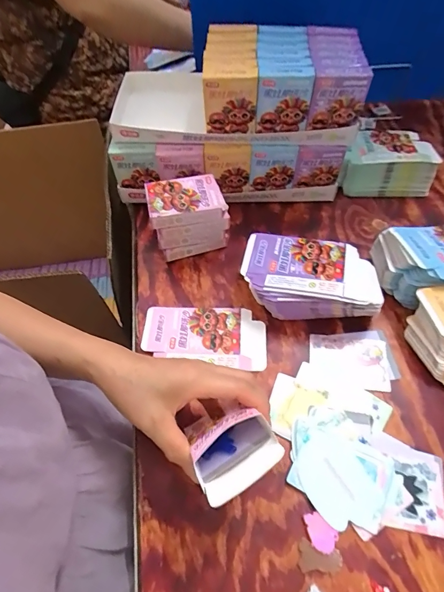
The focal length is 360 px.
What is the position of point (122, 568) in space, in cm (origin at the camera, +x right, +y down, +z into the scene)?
(-9.2, 25.1, 33.1)

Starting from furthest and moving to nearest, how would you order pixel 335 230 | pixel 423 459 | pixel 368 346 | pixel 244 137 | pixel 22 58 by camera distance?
1. pixel 22 58
2. pixel 335 230
3. pixel 244 137
4. pixel 368 346
5. pixel 423 459

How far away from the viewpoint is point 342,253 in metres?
0.430

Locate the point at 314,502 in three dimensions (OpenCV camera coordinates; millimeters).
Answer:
(87, 193, 336)

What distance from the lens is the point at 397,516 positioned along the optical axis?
1.085 ft

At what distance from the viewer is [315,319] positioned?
45.5 centimetres

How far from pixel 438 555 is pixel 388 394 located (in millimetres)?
145

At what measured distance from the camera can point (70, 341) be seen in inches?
13.64

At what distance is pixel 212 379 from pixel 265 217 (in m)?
0.331

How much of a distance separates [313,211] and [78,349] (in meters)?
0.397

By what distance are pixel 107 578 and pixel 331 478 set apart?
0.721ft

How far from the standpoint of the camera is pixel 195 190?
0.461 meters

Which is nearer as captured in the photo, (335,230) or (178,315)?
(178,315)

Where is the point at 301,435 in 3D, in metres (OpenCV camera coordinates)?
(0.082, 0.144, 0.372)

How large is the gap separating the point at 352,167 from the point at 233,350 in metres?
0.345

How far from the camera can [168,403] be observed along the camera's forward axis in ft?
0.991

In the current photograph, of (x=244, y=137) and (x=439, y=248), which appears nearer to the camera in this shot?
(x=439, y=248)

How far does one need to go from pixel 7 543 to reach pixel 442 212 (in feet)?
2.117

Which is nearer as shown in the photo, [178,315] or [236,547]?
[236,547]

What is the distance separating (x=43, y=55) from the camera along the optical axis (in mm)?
736

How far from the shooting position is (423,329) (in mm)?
409

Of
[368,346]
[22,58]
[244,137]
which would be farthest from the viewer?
[22,58]

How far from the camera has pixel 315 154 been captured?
49.5 centimetres
